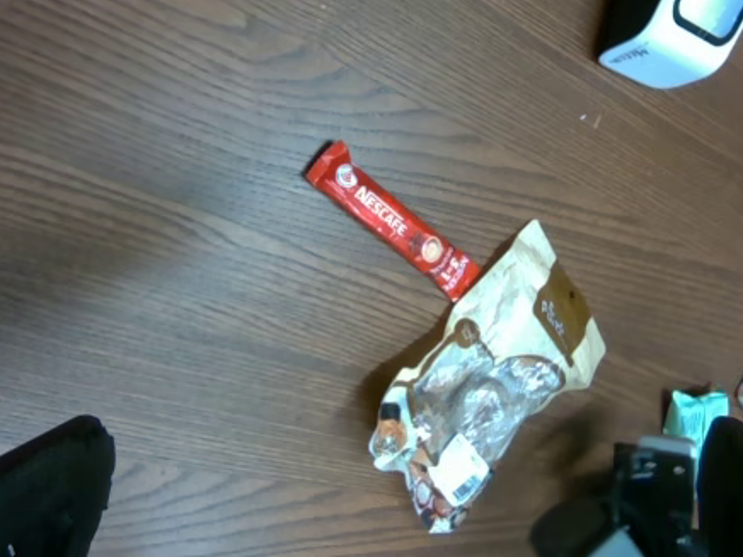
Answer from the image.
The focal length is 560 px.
estimated width of the white label at (460, 470) ... 3.8 cm
